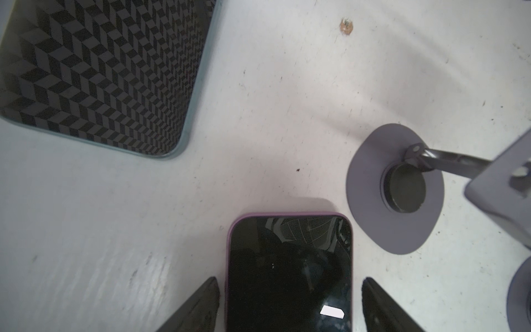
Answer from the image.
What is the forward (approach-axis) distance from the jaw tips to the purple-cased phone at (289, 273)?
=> 0.3 inches
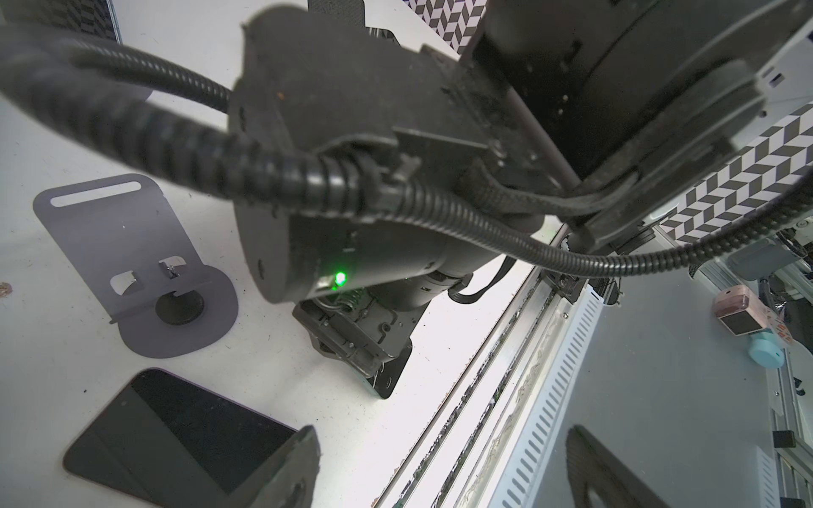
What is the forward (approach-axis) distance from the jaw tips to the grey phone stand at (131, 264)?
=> 5.0 inches
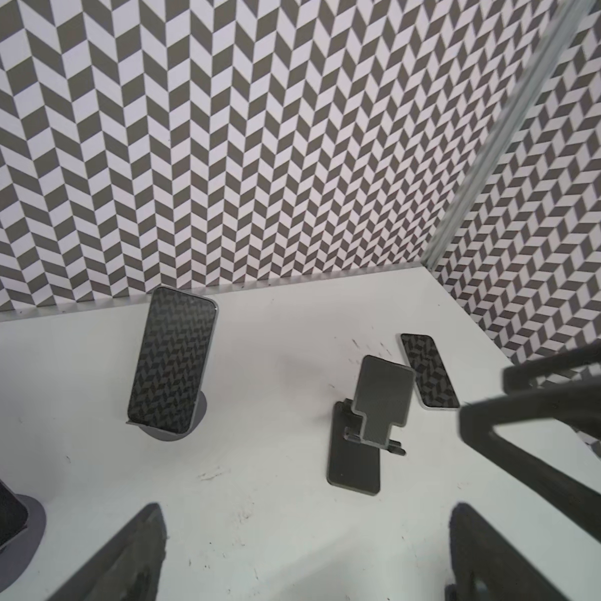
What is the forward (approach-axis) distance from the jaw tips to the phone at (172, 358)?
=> 10.3 inches
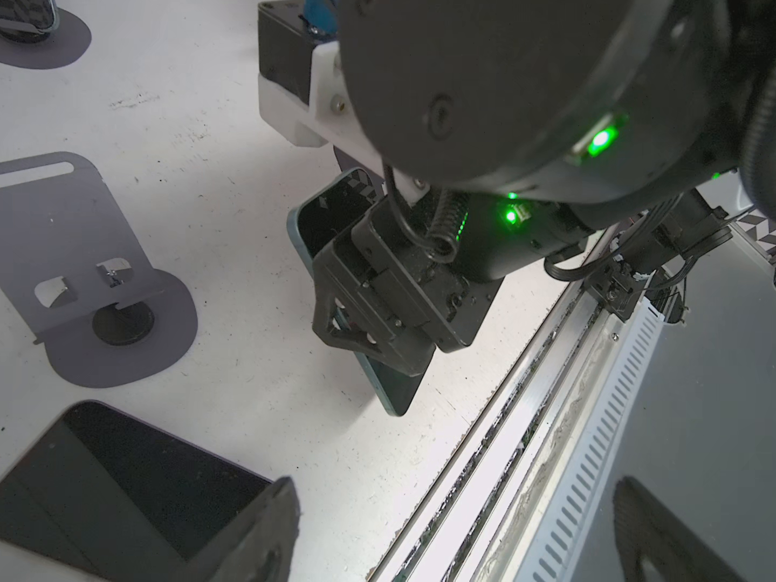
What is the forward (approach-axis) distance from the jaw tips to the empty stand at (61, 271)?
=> 5.0 inches
